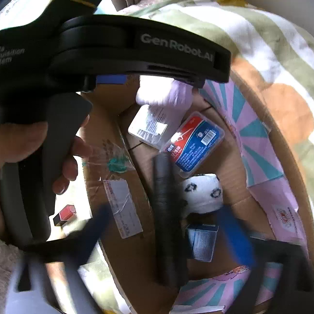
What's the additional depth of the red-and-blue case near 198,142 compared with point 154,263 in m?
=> around 0.040m
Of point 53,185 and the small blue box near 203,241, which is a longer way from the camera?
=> the small blue box near 203,241
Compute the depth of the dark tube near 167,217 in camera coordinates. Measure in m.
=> around 0.154m
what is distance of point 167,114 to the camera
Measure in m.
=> around 0.190m
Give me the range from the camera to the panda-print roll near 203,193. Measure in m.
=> around 0.149m
